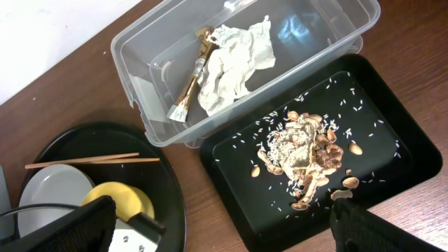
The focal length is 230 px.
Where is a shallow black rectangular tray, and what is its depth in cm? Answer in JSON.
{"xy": [392, 133], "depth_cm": 31.9}
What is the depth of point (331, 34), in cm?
35.8
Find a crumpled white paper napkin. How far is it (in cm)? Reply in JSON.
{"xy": [234, 63], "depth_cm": 35.2}
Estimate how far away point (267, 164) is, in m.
0.354
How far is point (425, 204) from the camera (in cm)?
30.0
